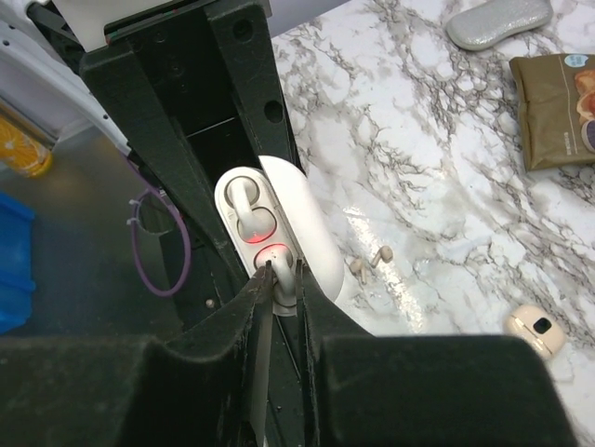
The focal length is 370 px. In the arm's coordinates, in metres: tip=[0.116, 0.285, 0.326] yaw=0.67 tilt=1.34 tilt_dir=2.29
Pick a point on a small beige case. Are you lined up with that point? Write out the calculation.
Small beige case: at (535, 331)
Going straight down, the gripper lands at: (285, 273)
Gap right in the image ≈ 0.196 m
Gap up in the image ≈ 0.018 m (measured parallel to the ground, though from here the point appears below the landing spot)
Image right, in the arm's axes = (cos(yaw), sin(yaw)) = (cos(0.67), sin(0.67)) = (0.784, 0.621)
Image up, in the arm's axes = (-sin(yaw), cos(yaw)) = (-0.621, 0.784)
Move = gap right × image right + gap up × image up = 0.196 × (0.784, 0.621) + 0.018 × (-0.621, 0.784) = (0.142, 0.136) m
Target = tip + move = (0.116, 0.285) + (0.142, 0.136) = (0.258, 0.421) m
Length of the move = √(0.142² + 0.136²) = 0.197 m
Lined up (within 0.02 m)? 0.197 ≥ 0.02, so no
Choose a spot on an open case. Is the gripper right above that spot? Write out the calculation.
Open case: at (307, 219)
Going straight down, the gripper lands at: (285, 273)
Gap right in the image ≈ 0.013 m
Gap up in the image ≈ 0.014 m
Image right, in the arm's axes = (cos(yaw), sin(yaw)) = (cos(0.67), sin(0.67)) = (0.784, 0.621)
Image up, in the arm's axes = (-sin(yaw), cos(yaw)) = (-0.621, 0.784)
Move = gap right × image right + gap up × image up = 0.013 × (0.784, 0.621) + 0.014 × (-0.621, 0.784) = (0.001, 0.019) m
Target = tip + move = (0.116, 0.285) + (0.001, 0.019) = (0.117, 0.304) m
Length of the move = √(0.001² + 0.019²) = 0.019 m
Lined up (within 0.02 m)? 0.019 < 0.02, so yes
